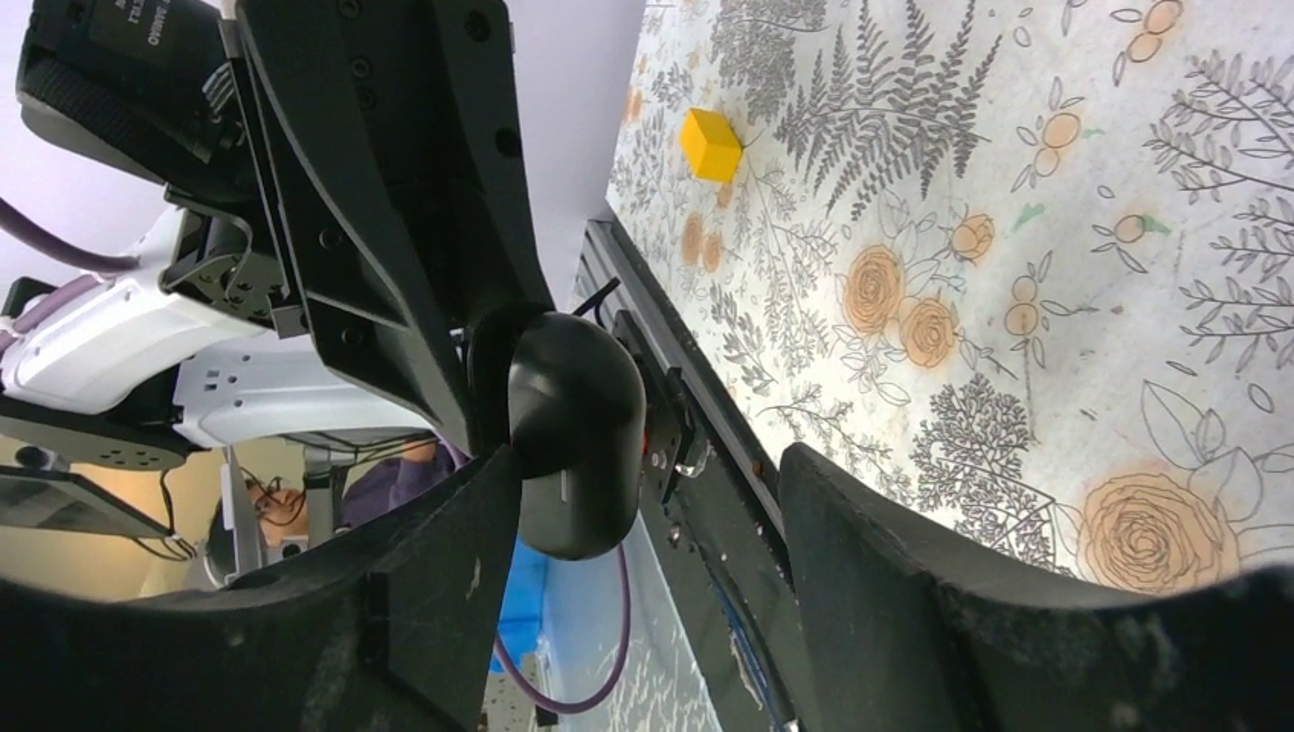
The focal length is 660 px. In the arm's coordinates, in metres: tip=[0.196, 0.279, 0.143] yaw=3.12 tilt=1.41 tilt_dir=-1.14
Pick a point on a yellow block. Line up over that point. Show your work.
Yellow block: pixel (711, 145)
Spot straight below the gripper: (649, 454)
Error right in the image ≈ -0.195 m (measured in the arm's xy plane; from this camera angle, the point appears right of the landing spot)
Error up in the image ≈ 0.214 m
Image right, in the arm's axes = (cos(yaw), sin(yaw)) = (cos(3.12), sin(3.12)) = (-1.000, 0.022)
Image up, in the arm's axes = (-sin(yaw), cos(yaw)) = (-0.022, -1.000)
Move = error right × image right + error up × image up = -0.195 × (-1.000, 0.022) + 0.214 × (-0.022, -1.000) = (0.190, -0.218) m
Goal = tip + move = (0.196, 0.279) + (0.190, -0.218) = (0.386, 0.061) m
Length of the move = √(0.190² + (-0.218)²) = 0.289 m
Lined up before moving (within 0.02 m)? 0.289 ≥ 0.02, so no
